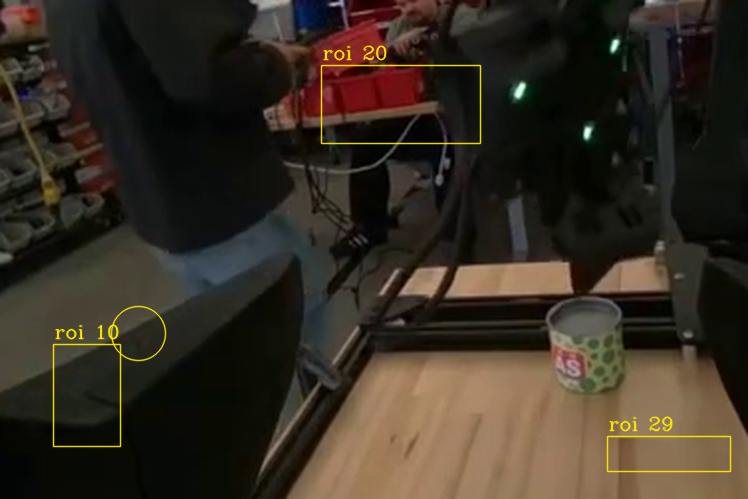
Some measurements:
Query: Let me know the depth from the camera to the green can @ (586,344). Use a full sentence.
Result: The range from the camera to the green can @ (586,344) is 20.9 inches.
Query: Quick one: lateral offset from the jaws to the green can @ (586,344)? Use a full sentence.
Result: Lining my fingers up with the green can @ (586,344) takes a sideways move of 3.7 inches to the right.
